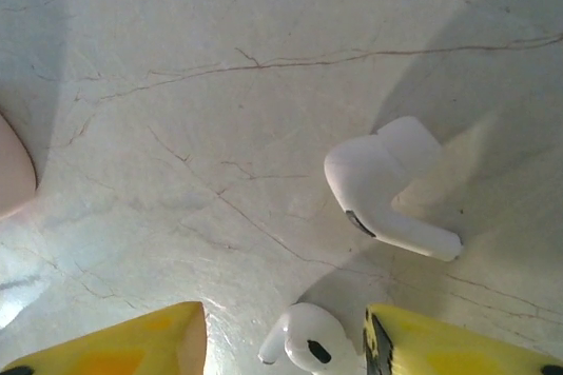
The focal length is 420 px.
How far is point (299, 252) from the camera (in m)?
0.110
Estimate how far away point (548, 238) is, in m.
0.078
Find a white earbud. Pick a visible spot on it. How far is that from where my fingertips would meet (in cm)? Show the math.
Where the fingertips would meet: at (285, 325), depth ≈ 9.3 cm
White earbud: at (308, 333), depth ≈ 10.4 cm
Forward = object depth - fingertip depth = 10.4 - 9.3 = 1.1 cm
Right of the fingertips ≈ 0.6 cm
Down from the fingertips ≈ 0.6 cm
Distance = √(forward² + right² + down²) = √(1.1² + 0.6² + 0.6²) = 1.4 cm
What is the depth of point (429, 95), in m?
0.081
